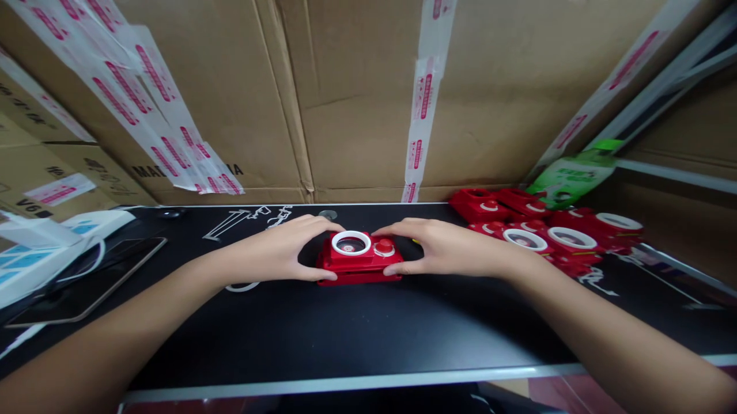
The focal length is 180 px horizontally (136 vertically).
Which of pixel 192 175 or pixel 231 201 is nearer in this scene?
pixel 192 175

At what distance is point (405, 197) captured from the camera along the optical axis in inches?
19.62

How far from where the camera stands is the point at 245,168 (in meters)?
0.379

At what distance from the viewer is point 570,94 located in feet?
1.175

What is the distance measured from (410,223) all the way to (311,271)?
152mm

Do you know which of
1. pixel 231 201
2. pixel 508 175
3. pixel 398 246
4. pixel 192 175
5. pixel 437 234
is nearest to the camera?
pixel 437 234

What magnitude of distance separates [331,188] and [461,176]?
0.327 m

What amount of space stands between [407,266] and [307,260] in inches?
5.84

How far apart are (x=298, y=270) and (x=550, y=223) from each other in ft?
1.819

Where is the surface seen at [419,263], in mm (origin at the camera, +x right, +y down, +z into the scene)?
(62, 93, 228)

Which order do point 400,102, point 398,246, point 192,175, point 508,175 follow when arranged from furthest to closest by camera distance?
point 508,175 → point 192,175 → point 400,102 → point 398,246

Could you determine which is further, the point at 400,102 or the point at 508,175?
the point at 508,175

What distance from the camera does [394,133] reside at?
1.220 ft

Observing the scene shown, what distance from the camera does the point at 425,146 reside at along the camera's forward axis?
0.403 meters

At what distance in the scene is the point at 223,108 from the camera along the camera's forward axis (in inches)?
11.76

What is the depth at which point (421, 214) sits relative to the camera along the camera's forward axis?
0.547 meters

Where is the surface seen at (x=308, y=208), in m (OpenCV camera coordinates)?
(-0.156, 0.007, 0.453)

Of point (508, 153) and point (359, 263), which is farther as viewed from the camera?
point (508, 153)

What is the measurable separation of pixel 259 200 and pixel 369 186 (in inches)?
11.52

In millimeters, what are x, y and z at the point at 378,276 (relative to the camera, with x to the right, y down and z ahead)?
(14, 137, 271)

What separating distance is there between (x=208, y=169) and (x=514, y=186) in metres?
0.753

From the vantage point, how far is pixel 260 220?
0.389 meters

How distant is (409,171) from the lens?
1.454 ft
